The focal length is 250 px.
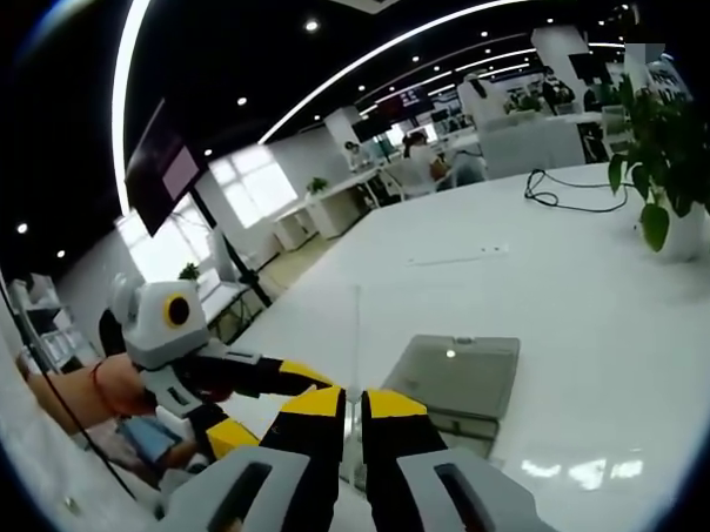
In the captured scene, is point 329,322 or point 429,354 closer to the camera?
point 429,354

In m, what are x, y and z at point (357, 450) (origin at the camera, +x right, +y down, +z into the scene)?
(0.004, 0.223, 0.241)

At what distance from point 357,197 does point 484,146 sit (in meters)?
3.77

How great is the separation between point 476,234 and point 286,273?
363.4 centimetres

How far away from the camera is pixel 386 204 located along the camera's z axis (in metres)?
4.21

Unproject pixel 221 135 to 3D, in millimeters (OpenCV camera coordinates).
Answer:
(-2723, -2724, 4078)

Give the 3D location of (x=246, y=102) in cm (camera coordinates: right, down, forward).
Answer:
(-196.7, -302.2, 351.8)

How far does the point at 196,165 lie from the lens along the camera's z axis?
61.6 centimetres

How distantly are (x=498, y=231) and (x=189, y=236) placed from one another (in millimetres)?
5091

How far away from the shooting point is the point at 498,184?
83.6cm

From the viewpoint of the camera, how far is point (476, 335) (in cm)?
34.1

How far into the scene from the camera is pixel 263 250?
202.84 inches

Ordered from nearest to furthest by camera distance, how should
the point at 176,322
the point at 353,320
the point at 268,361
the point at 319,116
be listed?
the point at 176,322, the point at 268,361, the point at 353,320, the point at 319,116

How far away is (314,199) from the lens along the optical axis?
404.3 centimetres

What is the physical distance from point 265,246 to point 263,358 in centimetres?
534.1

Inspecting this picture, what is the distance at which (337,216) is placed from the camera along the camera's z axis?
165.75 inches

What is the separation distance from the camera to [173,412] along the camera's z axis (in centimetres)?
10.6

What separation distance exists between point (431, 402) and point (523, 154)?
42.11 inches

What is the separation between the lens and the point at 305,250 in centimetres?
464.7

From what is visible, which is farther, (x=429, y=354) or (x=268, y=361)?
(x=429, y=354)

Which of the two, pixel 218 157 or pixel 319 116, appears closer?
pixel 218 157

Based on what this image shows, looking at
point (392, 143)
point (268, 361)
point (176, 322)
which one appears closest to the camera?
point (176, 322)

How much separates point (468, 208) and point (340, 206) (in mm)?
3643
